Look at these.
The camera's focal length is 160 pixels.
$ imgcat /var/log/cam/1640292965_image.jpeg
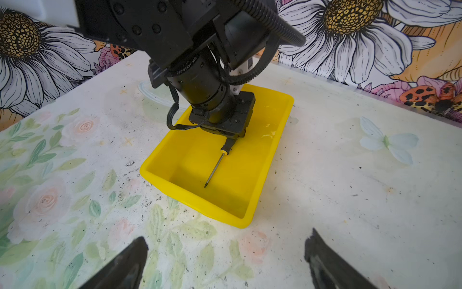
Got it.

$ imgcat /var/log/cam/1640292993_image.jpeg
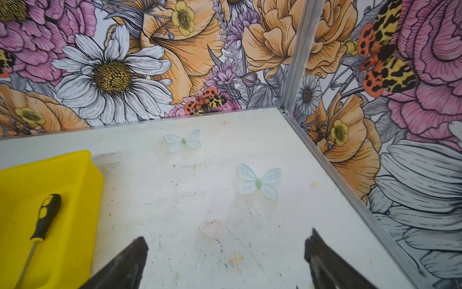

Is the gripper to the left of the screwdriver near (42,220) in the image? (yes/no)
no

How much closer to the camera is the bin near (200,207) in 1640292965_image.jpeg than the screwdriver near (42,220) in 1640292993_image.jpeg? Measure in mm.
77 millimeters

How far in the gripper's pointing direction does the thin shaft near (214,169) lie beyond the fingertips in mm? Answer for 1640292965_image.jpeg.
approx. 201 millimeters

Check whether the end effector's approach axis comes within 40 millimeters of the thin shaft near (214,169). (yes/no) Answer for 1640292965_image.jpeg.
no

